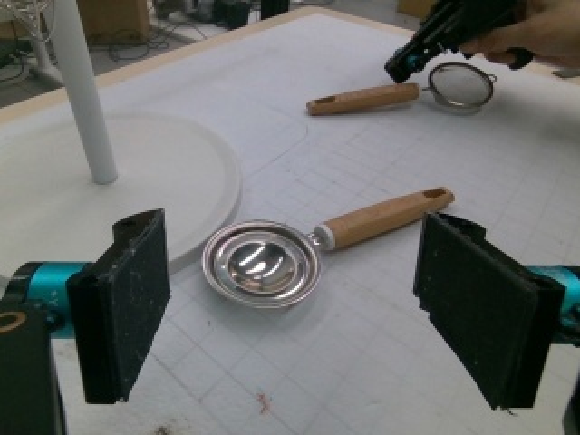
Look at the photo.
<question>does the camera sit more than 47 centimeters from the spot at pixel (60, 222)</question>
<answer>no</answer>
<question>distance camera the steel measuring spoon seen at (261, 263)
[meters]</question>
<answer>0.244</answer>
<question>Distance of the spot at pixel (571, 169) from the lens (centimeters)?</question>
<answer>38.1</answer>
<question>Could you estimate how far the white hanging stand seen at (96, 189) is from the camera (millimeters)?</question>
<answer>282</answer>
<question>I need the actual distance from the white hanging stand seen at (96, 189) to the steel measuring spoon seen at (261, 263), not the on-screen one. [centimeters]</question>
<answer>14.1</answer>
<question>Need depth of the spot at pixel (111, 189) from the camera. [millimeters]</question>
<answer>283</answer>
